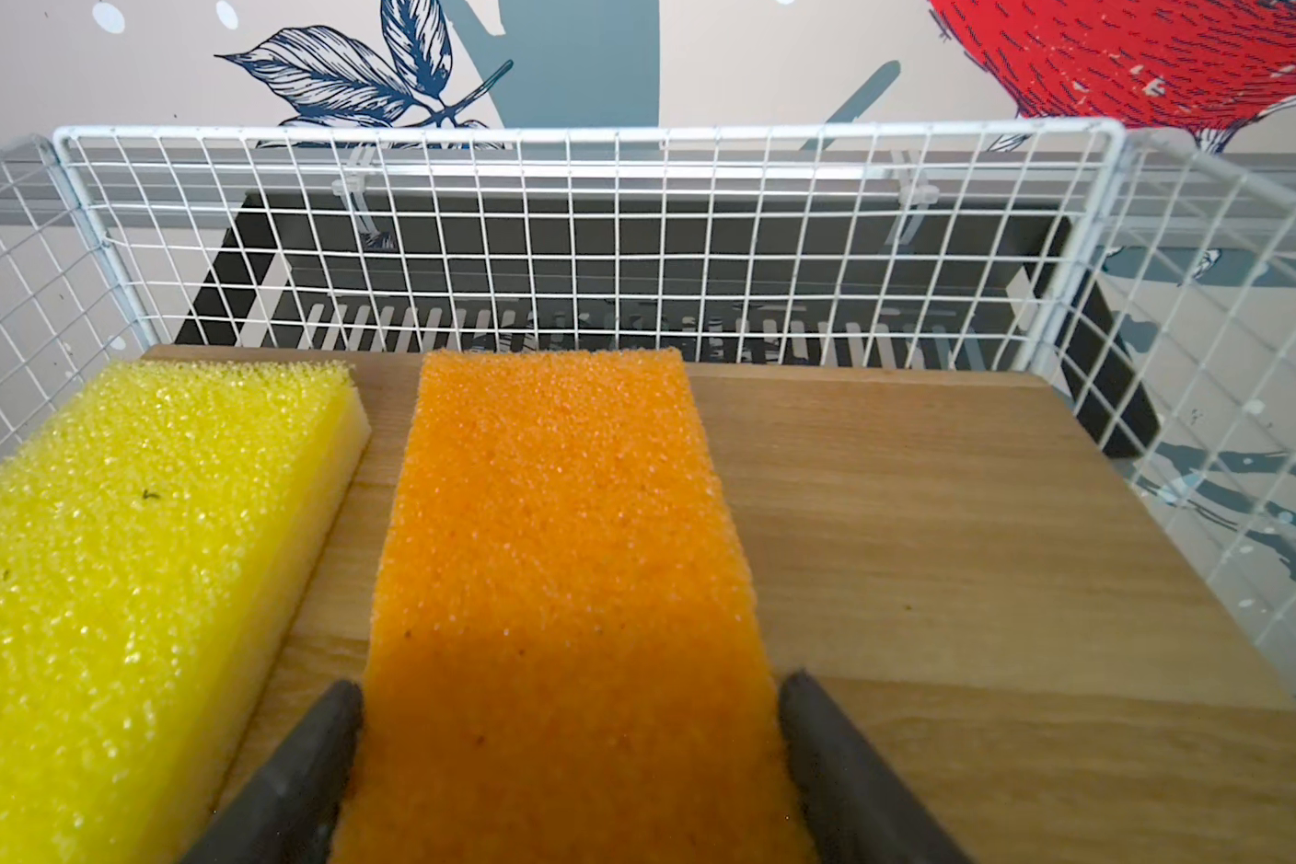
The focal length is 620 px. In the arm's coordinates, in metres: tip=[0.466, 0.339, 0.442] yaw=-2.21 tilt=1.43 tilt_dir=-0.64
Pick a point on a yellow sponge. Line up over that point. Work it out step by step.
Yellow sponge: at (74, 574)
Spot straight below the gripper: (565, 706)
Error right in the image ≈ -0.092 m
Error up in the image ≈ 0.026 m
Image right, in the arm's axes = (cos(yaw), sin(yaw)) = (cos(-2.21), sin(-2.21)) = (-0.597, -0.803)
Image up, in the arm's axes = (-sin(yaw), cos(yaw)) = (0.803, -0.597)
Move = error right · image right + error up · image up = -0.092 · (-0.597, -0.803) + 0.026 · (0.803, -0.597) = (0.076, 0.058) m
Target = tip + move = (0.466, 0.339) + (0.076, 0.058) = (0.542, 0.397) m
Length of the move = √(0.076² + 0.058²) = 0.096 m
Lined up already (within 0.02 m)? 0.096 ≥ 0.02, so no
